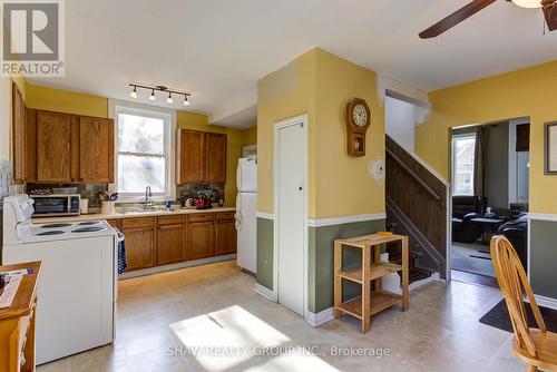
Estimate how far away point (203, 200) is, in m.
4.84
